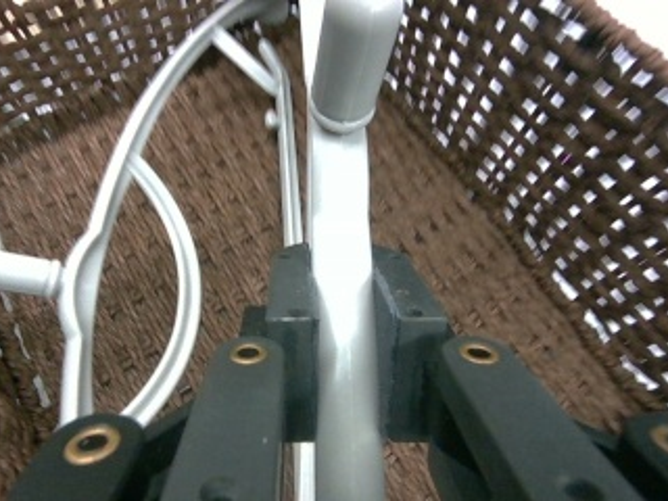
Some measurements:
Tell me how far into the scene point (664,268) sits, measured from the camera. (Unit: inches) Around 7 inches
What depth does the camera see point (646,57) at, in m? Around 0.15 meters
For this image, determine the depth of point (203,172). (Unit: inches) Around 10 inches
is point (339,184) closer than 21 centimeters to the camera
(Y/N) Y
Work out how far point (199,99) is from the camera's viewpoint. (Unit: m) Around 0.27 meters
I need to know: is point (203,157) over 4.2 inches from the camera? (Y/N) Y
